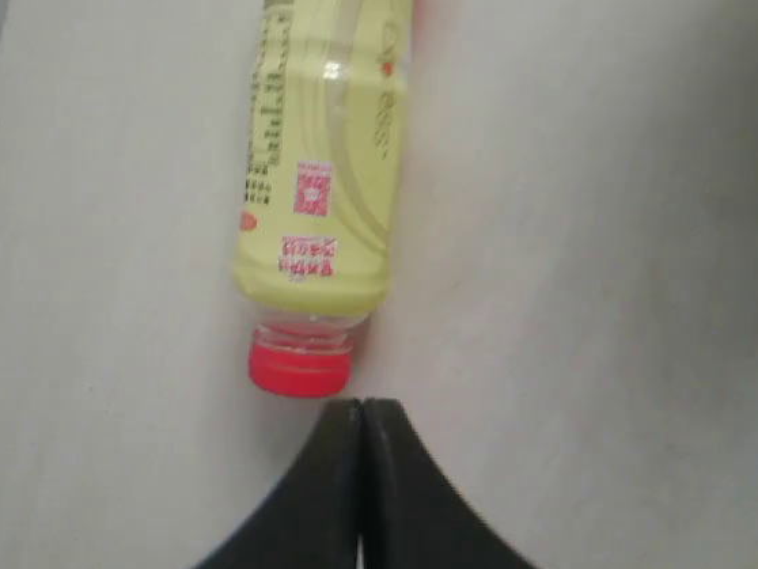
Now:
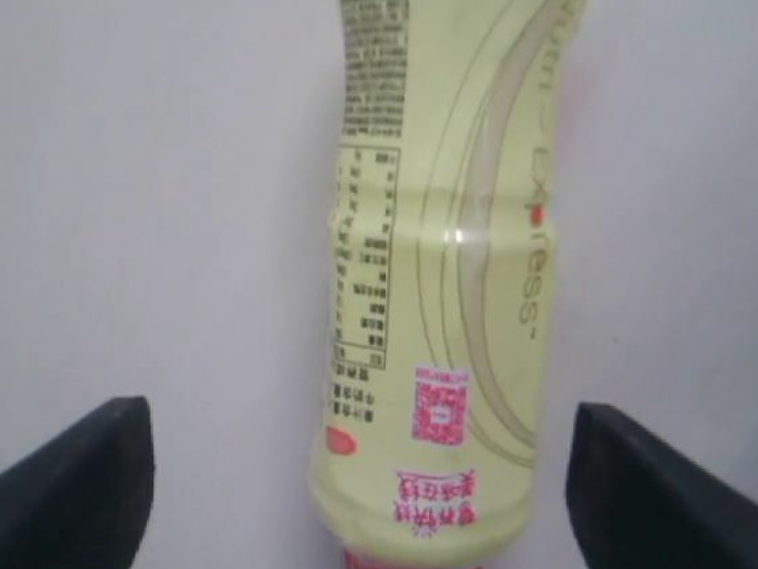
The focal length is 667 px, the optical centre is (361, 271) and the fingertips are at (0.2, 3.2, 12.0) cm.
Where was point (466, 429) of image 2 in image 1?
[330, 206]
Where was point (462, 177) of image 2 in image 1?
[330, 30]
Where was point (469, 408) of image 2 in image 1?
[332, 192]
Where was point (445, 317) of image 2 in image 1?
[316, 126]
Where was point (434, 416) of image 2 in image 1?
[307, 195]
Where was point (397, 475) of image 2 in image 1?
[282, 240]
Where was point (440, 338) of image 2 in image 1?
[313, 141]
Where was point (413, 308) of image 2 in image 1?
[297, 121]
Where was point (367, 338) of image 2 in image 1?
[268, 145]
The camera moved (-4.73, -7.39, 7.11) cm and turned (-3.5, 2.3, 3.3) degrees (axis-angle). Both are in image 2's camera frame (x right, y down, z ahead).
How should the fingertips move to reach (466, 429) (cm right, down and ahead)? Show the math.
Match in image 1: (330, 206)
Lens distortion: small
With the camera's turn undone = (330, 206) rotated by (3.5, -2.3, -3.3) degrees = (298, 167)
Disparity in y = 167 − 429 = -262 px
Pixels from centre = 167 − 271 = -104 px
Depth = (focal length × move down − pixels from centre × move ahead) ÷ disparity = (667 × (-7.39) − (-104) × 7.11) ÷ (-262) = (-4929.13 − (-739.44)) ÷ (-262) = -4189.69 ÷ (-262) = 16.0 cm
Right of the camera = (x − centre x) × depth ÷ focal length = (466 − 361) × 16.0 ÷ 667 = 2.5 cm
Down from the camera = (y − centre y) × depth ÷ focal length = (429 − 271) × 16.0 ÷ 667 = 3.8 cm
Offset = (right, down, depth) − fingertips = (2.5, 3.8, 16.0) − (0.2, 3.2, 12.0) = (2.3, 0.6, 4.0) cm
Between the fingers? no
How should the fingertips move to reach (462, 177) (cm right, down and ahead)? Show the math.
Match in image 1: (330, 30)
Lens distortion: small
With the camera's turn undone = (330, 30) rotated by (3.5, -2.3, -3.3) degrees = (287, -15)
Disparity in y = -15 − 177 = -192 px
Pixels from centre = -15 − 271 = -286 px
Depth = (focal length × move down − pixels from centre × move ahead) ÷ disparity = (667 × (-7.39) − (-286) × 7.11) ÷ (-192) = (-4929.13 − (-2033.46)) ÷ (-192) = -2895.67 ÷ (-192) = 15.1 cm
Right of the camera = (x − centre x) × depth ÷ focal length = (462 − 361) × 15.1 ÷ 667 = 2.3 cm
Down from the camera = (y − centre y) × depth ÷ focal length = (177 − 271) × 15.1 ÷ 667 = -2.1 cm
Offset = (right, down, depth) − fingertips = (2.3, -2.1, 15.1) − (0.2, 3.2, 12.0) = (2.1, -5.3, 3.1) cm
Between the fingers? no
